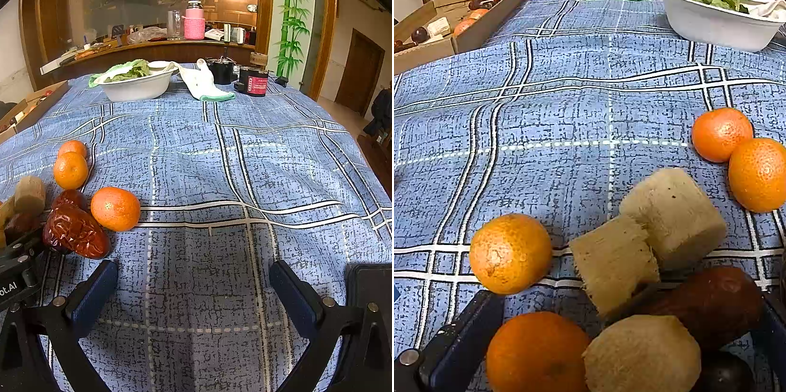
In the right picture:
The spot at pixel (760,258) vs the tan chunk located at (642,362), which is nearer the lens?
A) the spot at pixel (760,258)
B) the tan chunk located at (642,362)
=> B
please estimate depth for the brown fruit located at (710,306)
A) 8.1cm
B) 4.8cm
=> A
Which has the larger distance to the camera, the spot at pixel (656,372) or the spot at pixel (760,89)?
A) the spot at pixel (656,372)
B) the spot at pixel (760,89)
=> B
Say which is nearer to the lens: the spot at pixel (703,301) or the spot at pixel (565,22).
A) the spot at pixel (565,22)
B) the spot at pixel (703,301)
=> B
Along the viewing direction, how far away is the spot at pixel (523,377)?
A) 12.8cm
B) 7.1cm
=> B
